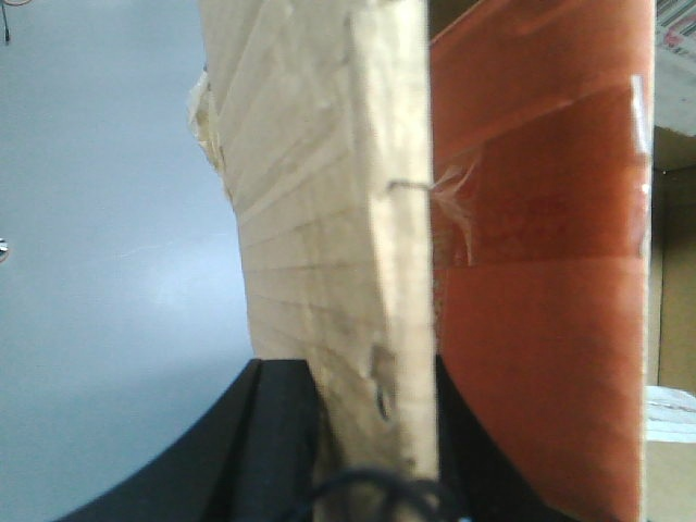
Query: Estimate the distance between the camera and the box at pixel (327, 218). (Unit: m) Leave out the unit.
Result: 0.092
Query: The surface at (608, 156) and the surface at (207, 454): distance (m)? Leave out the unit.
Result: 0.108
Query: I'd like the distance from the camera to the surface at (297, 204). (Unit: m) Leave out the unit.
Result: 0.109
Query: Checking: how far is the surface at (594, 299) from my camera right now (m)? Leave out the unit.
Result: 0.131
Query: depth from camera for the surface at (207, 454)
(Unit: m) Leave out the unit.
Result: 0.079
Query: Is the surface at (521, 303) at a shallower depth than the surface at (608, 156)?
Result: no
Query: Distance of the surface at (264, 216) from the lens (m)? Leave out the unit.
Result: 0.145
